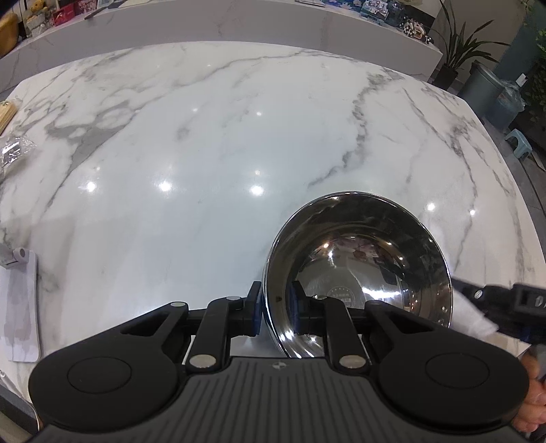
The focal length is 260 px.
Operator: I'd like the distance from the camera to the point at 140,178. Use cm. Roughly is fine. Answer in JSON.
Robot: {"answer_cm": 21}
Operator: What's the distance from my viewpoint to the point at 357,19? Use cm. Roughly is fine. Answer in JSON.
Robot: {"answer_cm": 92}
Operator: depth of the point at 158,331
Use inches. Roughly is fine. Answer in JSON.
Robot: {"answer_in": 3}
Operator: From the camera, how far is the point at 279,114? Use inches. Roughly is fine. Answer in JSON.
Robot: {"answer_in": 11}
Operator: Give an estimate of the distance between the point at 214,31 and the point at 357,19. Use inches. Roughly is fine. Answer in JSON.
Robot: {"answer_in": 28}
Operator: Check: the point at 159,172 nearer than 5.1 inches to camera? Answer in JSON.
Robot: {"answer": false}
